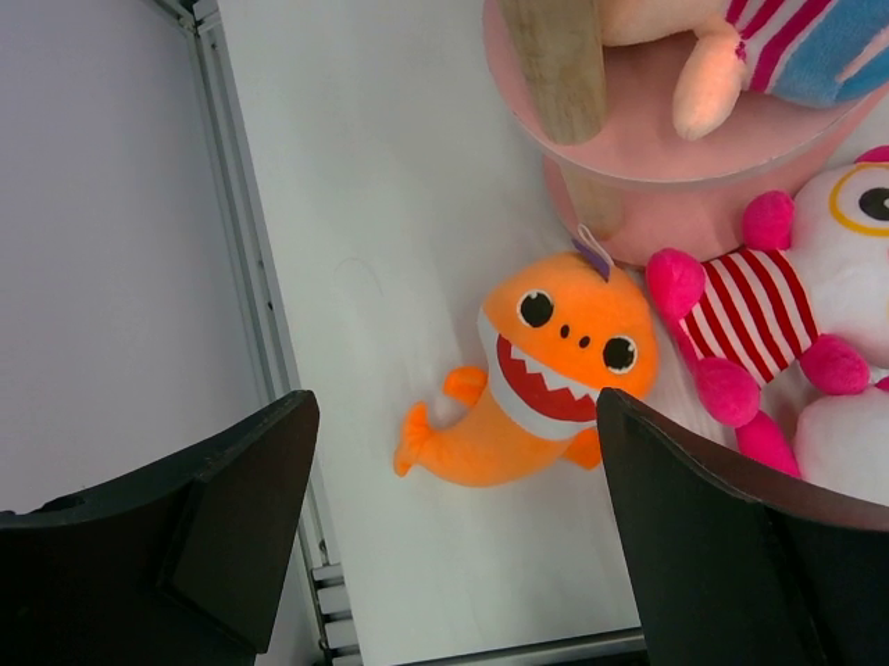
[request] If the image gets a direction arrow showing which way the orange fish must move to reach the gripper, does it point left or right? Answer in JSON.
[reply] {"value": "left"}
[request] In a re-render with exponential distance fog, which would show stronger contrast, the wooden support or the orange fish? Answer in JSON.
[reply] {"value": "the wooden support"}
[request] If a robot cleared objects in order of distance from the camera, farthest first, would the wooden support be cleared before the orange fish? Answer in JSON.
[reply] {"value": "no"}
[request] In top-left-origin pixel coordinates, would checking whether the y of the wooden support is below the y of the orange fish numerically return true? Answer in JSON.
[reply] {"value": "yes"}
